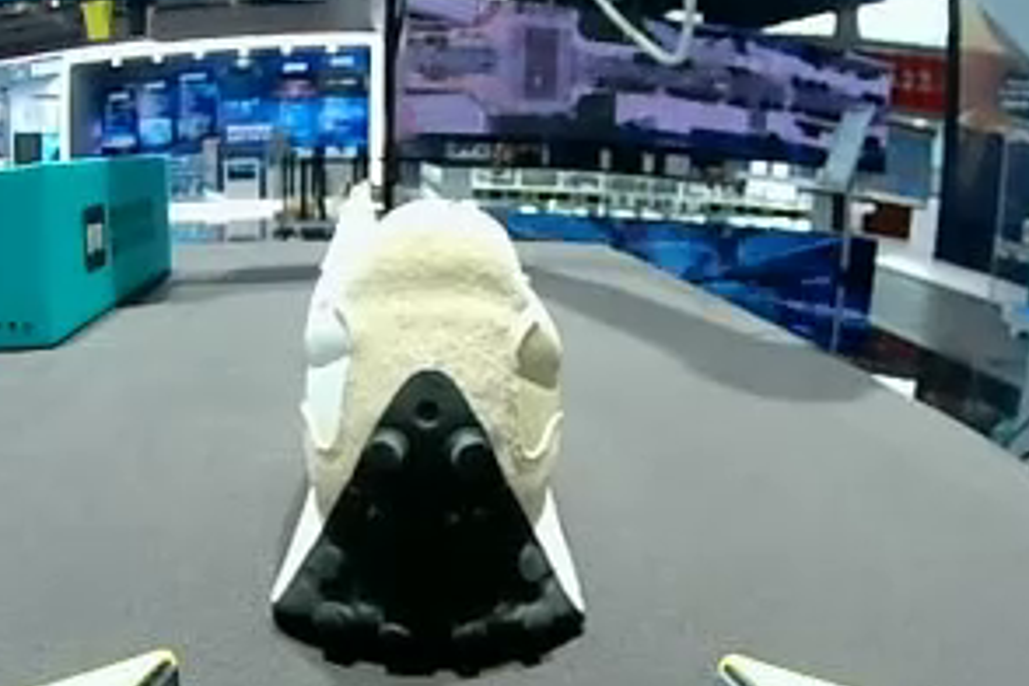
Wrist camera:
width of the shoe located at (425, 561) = 2.8 in.
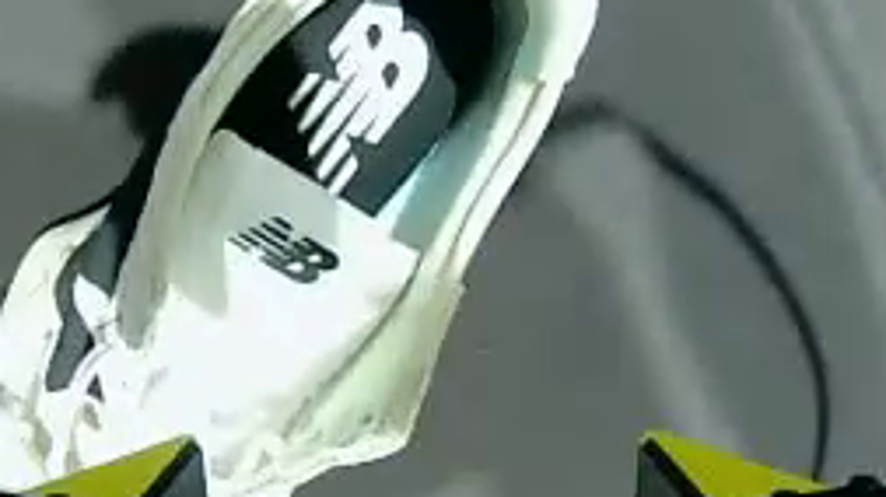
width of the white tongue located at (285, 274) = 1.8 in.
